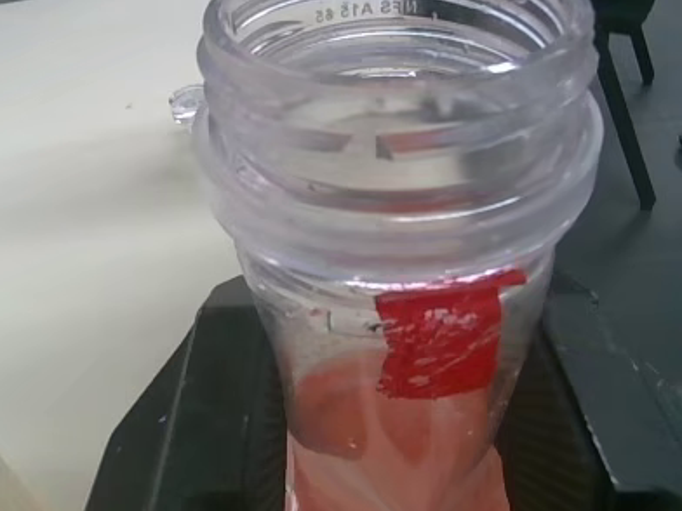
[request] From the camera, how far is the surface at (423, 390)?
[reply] 0.066m.
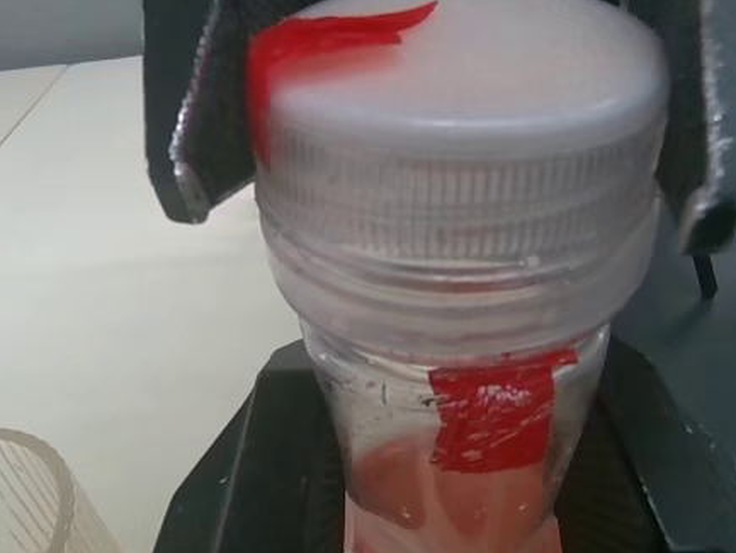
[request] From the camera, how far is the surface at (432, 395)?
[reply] 0.058m.
